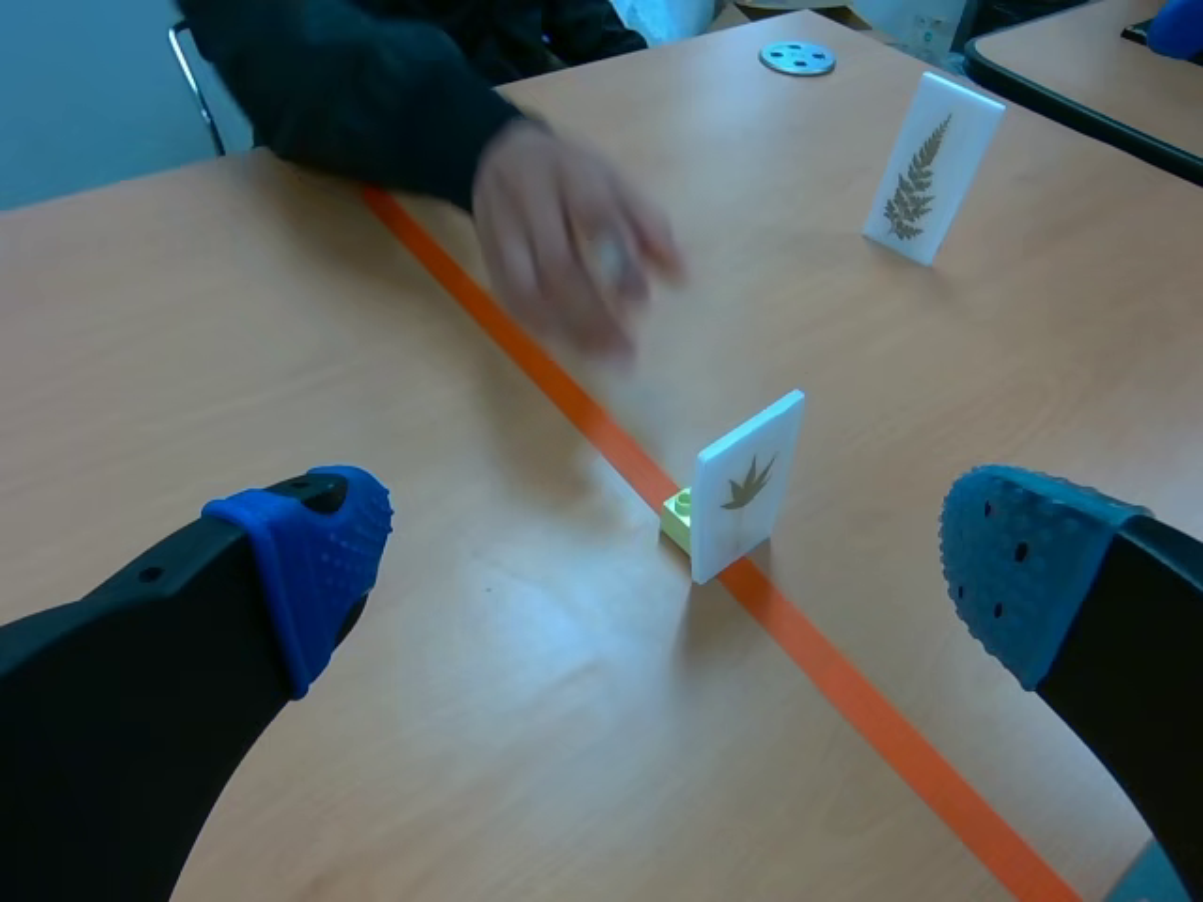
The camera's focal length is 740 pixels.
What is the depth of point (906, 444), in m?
0.411
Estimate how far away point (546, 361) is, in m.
0.436
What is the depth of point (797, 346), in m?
0.458
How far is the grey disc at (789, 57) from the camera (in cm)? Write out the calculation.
Real size: about 7.4 cm
Endpoints: (760, 54), (834, 63)
Size in pixels = sqrt((834 - 760)^2 + (63 - 54)^2) = 75 px
Distance = focal length * real size / size in pixels = 740 * 7.4 / 75 = 73.0 cm
